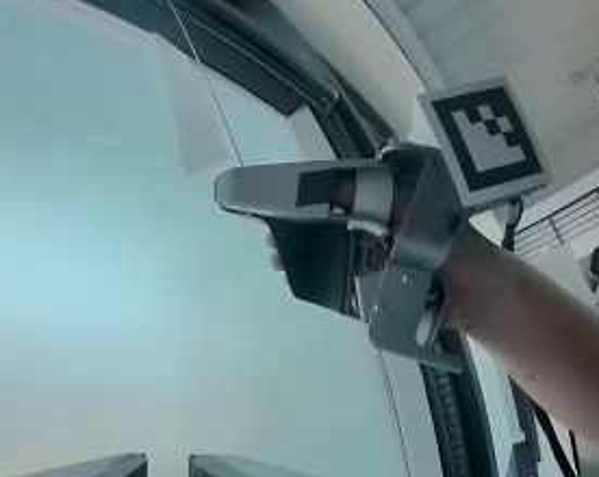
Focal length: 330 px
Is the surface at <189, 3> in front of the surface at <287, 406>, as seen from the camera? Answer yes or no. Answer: No.
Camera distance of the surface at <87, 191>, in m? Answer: 0.219
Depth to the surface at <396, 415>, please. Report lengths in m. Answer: 0.473
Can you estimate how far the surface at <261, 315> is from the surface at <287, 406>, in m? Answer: 0.090
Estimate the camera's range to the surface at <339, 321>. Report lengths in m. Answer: 0.452
